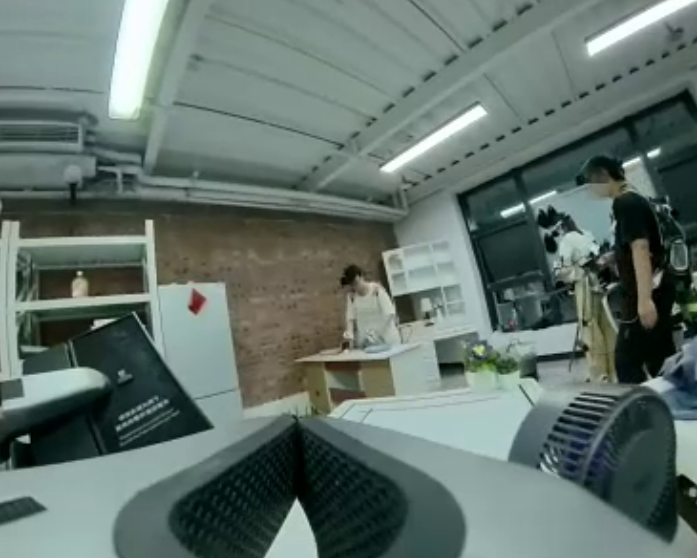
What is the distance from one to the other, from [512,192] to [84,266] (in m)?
5.124

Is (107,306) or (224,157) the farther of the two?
(224,157)

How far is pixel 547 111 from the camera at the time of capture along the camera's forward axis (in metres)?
2.985

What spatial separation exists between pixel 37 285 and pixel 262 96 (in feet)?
8.016

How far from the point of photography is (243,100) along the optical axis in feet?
6.702

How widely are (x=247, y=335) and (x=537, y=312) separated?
3684 mm

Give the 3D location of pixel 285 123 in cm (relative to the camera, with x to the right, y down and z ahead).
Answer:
(-56.1, -147.3, 247.5)

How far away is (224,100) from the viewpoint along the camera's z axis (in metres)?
1.979

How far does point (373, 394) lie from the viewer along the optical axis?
7.369ft

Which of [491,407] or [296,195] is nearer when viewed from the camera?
[491,407]

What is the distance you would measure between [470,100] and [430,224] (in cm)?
205.0

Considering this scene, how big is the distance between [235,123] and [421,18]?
173.1cm

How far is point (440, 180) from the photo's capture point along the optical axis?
4.209m

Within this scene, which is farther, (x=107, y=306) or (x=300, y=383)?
(x=300, y=383)

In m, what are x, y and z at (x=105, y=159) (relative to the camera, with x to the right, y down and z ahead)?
(-1.996, -1.020, 1.804)

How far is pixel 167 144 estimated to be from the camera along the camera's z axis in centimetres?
223.3

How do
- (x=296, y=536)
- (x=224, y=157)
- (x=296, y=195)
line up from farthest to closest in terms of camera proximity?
(x=296, y=195) > (x=224, y=157) > (x=296, y=536)

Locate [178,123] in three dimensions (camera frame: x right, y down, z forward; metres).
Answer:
(-1.428, -1.363, 2.039)

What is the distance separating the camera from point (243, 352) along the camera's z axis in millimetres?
2714

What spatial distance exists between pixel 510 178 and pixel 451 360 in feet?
8.912

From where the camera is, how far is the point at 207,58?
60.59 inches

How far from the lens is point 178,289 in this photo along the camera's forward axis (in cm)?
187.7

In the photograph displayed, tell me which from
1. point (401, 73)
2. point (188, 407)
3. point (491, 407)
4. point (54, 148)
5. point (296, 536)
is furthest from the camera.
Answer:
point (401, 73)
